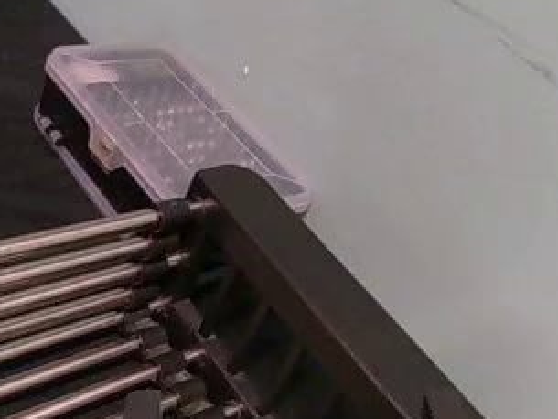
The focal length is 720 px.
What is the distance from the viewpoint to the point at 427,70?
1.122 ft

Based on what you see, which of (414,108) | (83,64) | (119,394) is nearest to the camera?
(119,394)

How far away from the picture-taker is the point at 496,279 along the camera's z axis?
333 mm

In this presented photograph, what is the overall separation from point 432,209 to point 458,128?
0.139 ft

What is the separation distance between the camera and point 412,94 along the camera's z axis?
0.350 meters

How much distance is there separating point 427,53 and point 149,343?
0.186 meters

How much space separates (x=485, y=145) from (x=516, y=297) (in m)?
0.070

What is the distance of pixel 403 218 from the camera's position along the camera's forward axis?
1.202 feet

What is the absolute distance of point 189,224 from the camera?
0.311 m

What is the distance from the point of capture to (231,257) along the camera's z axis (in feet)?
1.006

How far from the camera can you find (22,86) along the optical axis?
0.473 metres

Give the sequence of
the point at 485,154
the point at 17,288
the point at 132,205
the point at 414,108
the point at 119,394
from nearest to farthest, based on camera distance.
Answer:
the point at 17,288 < the point at 119,394 < the point at 485,154 < the point at 414,108 < the point at 132,205

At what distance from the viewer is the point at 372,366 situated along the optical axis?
258 millimetres

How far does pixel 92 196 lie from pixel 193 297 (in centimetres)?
10.1

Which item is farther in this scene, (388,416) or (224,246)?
(224,246)

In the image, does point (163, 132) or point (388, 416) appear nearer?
point (388, 416)

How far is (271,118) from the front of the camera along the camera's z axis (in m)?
0.425

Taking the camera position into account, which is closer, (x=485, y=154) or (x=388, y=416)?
(x=388, y=416)

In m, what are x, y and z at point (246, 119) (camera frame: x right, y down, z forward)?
(-0.020, -0.055, 0.440)

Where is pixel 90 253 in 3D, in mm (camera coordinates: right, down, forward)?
(-75, 18, 288)

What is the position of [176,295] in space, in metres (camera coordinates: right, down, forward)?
(-0.049, 0.041, 0.343)

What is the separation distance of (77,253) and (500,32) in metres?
0.201

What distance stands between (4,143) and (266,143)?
155mm
